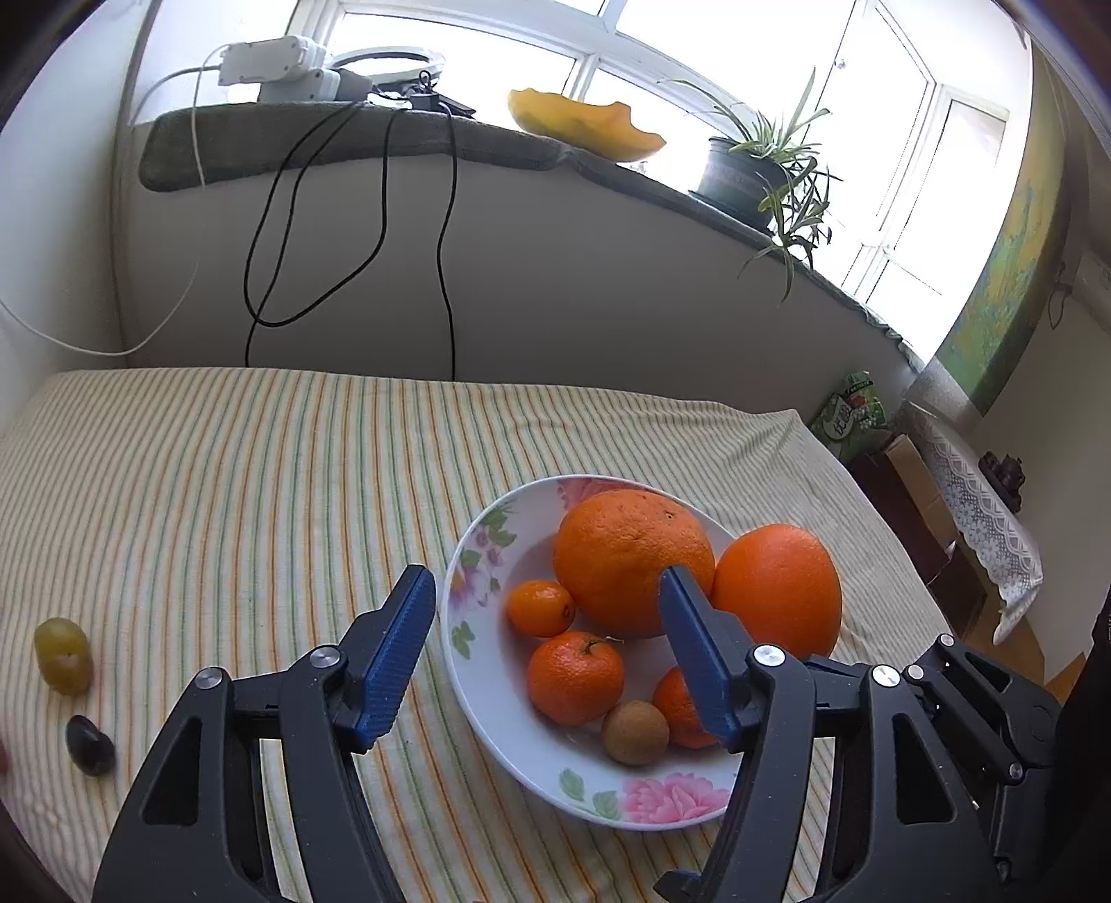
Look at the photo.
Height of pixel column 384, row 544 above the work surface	0.0 inches.
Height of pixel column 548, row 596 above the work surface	1.4 inches.
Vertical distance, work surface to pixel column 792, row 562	3.1 inches.
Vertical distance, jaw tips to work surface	2.6 inches.
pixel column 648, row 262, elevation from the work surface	3.6 inches.
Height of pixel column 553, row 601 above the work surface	1.4 inches.
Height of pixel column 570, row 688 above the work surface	1.4 inches.
